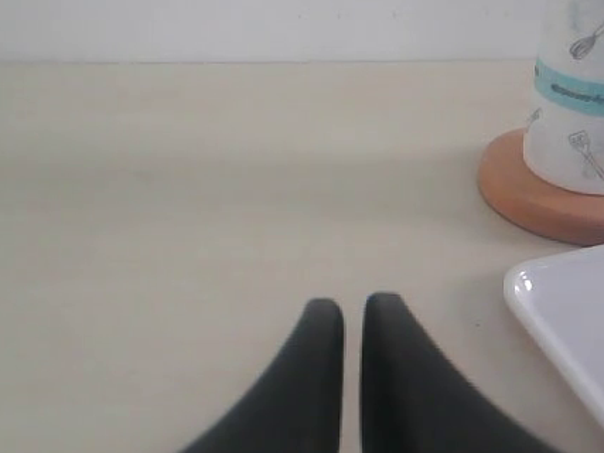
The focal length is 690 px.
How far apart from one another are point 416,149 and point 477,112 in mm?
89

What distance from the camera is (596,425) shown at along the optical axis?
32.2 cm

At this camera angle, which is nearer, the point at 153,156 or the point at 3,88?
the point at 153,156

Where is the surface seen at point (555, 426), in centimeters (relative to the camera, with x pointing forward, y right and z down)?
(32.1, 11.7, 9.2)

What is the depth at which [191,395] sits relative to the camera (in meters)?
0.340

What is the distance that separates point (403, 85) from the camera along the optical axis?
2.066 feet

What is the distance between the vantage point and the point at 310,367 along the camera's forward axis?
90 millimetres

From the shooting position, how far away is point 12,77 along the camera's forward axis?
641 mm

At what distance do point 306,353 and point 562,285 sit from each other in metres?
0.340

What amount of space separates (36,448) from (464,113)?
0.412 m

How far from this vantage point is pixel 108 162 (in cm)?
51.7

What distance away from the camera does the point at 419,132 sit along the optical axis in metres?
0.555

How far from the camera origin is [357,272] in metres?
0.411

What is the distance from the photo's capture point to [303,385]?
0.085 metres

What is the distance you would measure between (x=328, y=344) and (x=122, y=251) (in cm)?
35.1

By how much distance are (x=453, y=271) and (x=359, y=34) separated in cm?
32.4

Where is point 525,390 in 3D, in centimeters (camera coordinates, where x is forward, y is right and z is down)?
(33.8, 10.9, 8.0)

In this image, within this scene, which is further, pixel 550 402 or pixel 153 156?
pixel 153 156

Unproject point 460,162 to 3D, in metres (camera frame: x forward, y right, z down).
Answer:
(0.516, 0.119, -0.048)

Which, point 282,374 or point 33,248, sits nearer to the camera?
point 282,374

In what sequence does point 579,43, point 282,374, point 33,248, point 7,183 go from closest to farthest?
point 282,374 < point 579,43 < point 33,248 < point 7,183

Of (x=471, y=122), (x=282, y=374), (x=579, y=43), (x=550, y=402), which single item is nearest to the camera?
(x=282, y=374)

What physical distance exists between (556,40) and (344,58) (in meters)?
0.304
